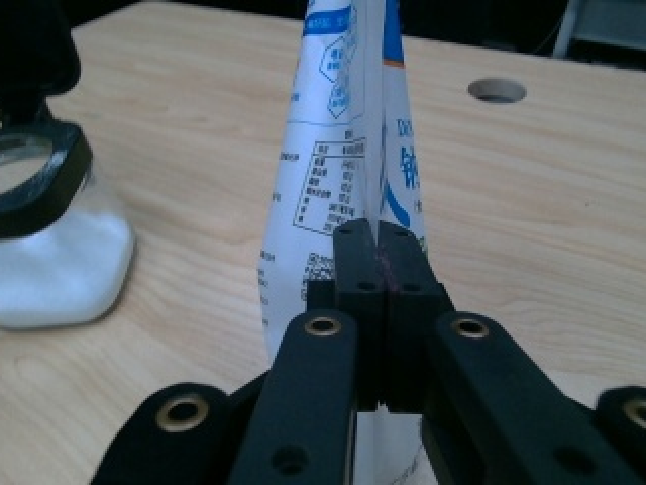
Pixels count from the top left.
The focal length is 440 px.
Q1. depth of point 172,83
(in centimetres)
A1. 44.2 centimeters

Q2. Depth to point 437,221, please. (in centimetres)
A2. 27.2 centimeters

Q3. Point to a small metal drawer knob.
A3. I don't see any small metal drawer knob in this image.

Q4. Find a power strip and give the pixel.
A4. I don't see the power strip anywhere in the frame.

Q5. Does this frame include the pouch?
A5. yes

